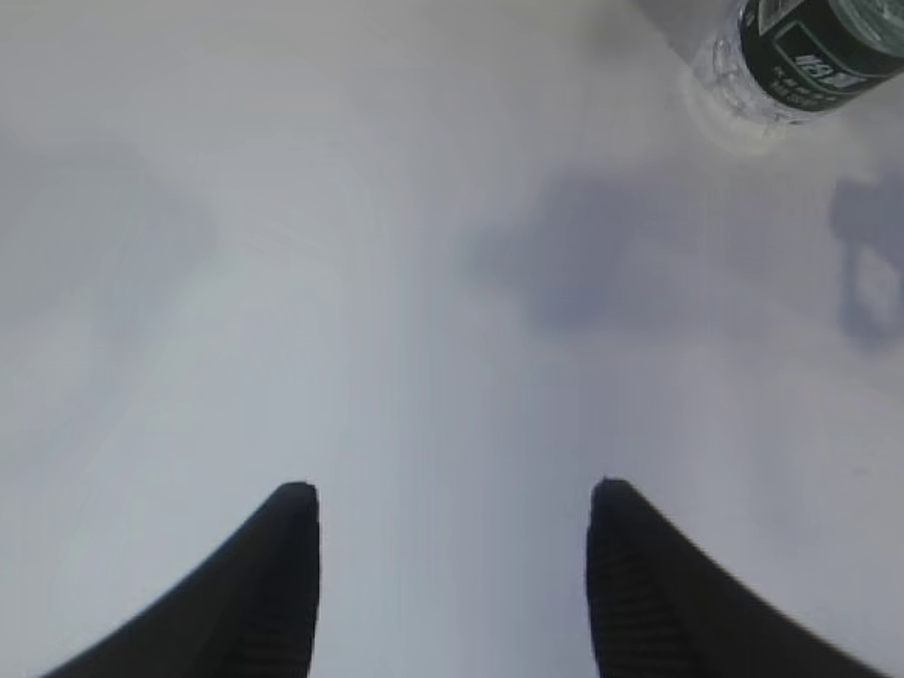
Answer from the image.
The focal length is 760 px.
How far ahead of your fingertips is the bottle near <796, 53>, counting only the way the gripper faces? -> Around 19 cm forward.
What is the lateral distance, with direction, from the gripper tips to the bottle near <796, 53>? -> I'd say 12 cm right.
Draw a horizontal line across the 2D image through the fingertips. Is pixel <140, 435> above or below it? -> In the 2D image, pixel <140, 435> is above the fingertips.
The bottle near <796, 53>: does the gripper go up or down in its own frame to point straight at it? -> You'd move up.
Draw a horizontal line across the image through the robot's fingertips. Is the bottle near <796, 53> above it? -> Yes.
